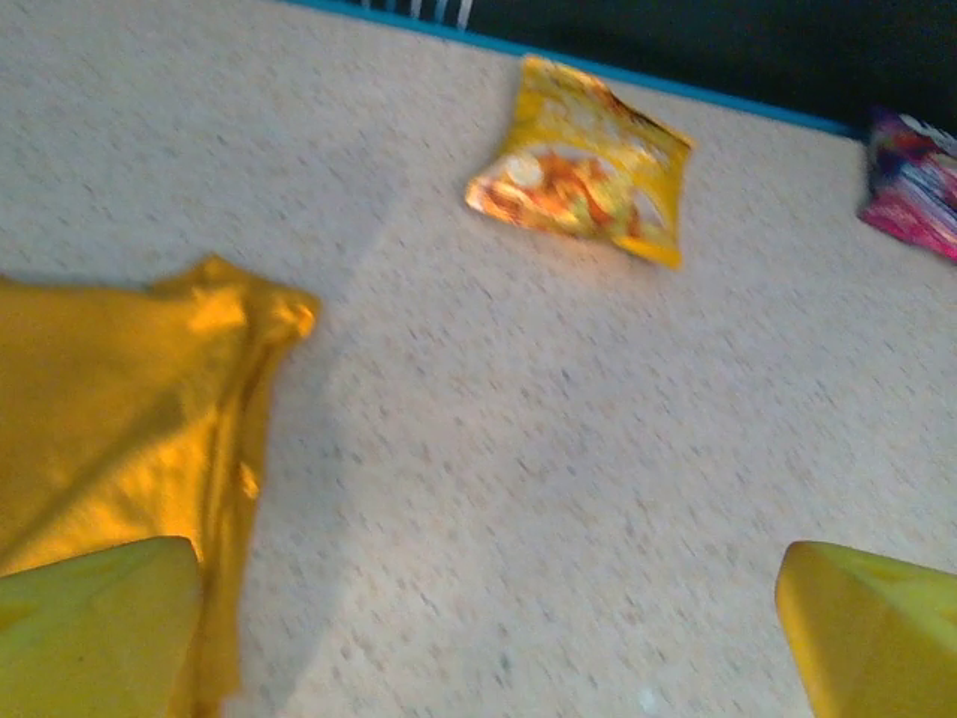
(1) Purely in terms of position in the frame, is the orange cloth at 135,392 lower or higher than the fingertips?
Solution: The orange cloth at 135,392 is higher in the frame.
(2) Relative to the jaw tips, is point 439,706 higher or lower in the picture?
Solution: In the picture, point 439,706 appears lower than the jaw tips.
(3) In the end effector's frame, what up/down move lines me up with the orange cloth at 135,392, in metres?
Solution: You'd move 0.042 m down.
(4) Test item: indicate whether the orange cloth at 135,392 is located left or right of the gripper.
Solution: The answer is left.
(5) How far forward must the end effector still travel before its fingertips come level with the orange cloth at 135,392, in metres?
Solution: Estimated 0.125 m.
